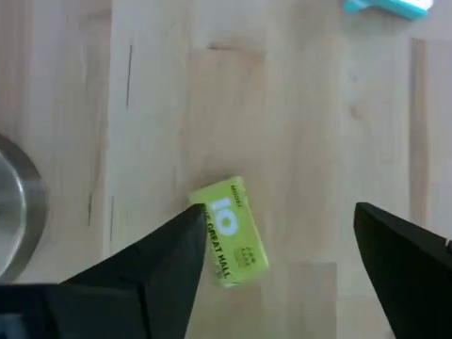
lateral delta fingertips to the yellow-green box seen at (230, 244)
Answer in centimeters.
Left 2.6 cm

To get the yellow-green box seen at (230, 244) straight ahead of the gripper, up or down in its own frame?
Down

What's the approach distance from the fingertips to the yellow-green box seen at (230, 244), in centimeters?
4.1 cm

